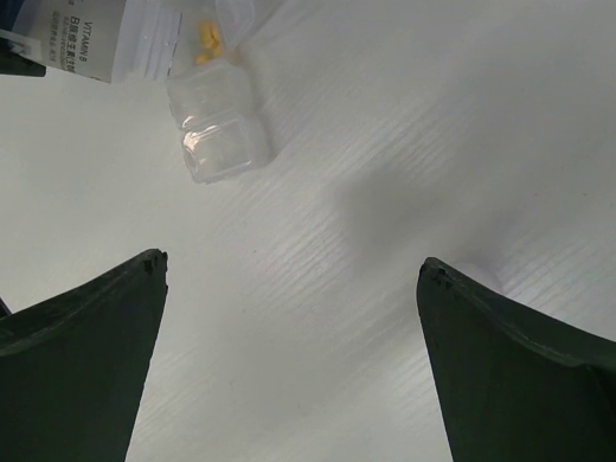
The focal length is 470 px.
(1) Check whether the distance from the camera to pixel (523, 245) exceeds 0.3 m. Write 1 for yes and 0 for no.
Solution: 0
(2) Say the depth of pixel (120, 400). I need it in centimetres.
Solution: 11.4 cm
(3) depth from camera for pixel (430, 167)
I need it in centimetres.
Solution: 22.9 cm
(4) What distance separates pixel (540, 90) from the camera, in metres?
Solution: 0.209 m
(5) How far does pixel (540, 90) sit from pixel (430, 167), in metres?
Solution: 0.059 m
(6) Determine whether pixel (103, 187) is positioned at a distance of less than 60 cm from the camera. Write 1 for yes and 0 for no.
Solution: 1
